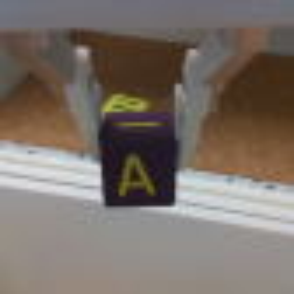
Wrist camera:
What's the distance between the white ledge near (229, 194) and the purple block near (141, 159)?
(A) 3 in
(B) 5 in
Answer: B
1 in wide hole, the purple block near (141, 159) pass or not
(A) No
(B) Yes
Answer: A
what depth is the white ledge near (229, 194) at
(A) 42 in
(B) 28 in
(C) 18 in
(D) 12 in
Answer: D
